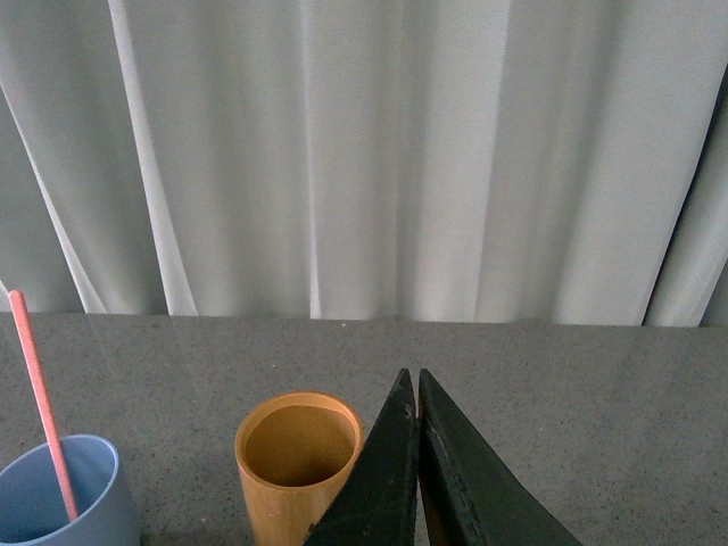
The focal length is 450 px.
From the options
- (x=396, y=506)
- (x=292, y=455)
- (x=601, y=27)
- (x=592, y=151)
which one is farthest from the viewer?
(x=592, y=151)

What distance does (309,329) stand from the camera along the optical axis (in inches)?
23.99

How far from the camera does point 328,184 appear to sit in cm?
52.3

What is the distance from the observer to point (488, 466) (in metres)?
0.07

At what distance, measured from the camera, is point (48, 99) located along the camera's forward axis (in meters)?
0.48

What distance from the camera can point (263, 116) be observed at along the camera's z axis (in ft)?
1.72

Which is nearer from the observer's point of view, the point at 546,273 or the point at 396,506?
the point at 396,506

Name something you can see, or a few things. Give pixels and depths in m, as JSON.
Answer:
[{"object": "holder", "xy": [298, 461], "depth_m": 0.339}, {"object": "blue cup", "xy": [108, 513], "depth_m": 0.286}, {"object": "chopstick", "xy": [40, 398], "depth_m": 0.304}]

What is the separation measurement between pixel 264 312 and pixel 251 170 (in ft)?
0.71

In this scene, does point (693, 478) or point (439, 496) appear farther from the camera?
point (693, 478)

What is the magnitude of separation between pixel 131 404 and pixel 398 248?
0.37 metres

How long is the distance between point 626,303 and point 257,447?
0.52 metres

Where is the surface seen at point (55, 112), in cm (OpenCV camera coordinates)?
(-33.9, -18.3, 49.2)

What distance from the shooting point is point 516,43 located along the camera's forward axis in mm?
437

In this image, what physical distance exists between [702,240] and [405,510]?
0.64 m

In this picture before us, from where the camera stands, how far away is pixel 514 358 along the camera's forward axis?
553 mm

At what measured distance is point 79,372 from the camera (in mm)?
539

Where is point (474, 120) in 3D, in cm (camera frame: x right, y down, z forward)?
(11.7, -16.9, 47.9)
